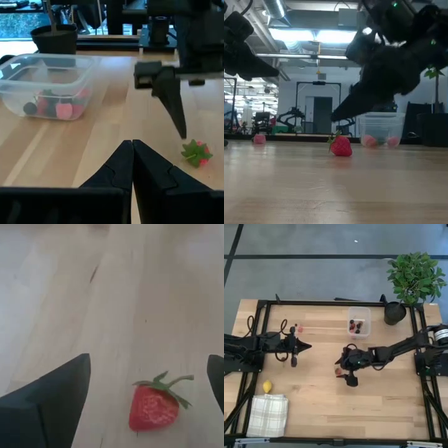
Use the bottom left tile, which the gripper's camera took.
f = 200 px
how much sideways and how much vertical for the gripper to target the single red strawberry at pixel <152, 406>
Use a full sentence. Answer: For a straight-on approach to the single red strawberry at pixel <152, 406>, shift the end effector 0.004 metres to the right and 0.031 metres down.
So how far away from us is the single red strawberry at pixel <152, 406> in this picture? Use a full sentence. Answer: Relative to the camera, the single red strawberry at pixel <152, 406> sits at a depth of 0.127 metres.
